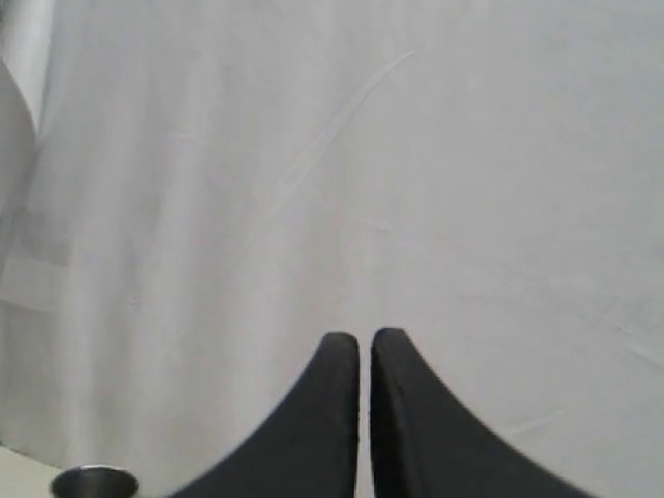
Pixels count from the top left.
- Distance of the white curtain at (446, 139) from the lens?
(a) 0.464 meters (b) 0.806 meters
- b
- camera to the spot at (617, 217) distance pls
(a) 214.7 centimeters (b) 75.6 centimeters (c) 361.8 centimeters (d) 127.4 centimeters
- b
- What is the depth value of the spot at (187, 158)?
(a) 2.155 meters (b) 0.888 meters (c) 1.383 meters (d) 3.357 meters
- b
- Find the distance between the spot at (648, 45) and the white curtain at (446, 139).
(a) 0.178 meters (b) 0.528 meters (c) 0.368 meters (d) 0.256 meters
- d
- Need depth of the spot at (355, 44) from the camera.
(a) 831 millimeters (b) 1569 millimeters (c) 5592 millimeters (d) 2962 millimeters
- a
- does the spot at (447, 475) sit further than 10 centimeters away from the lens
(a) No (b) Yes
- a
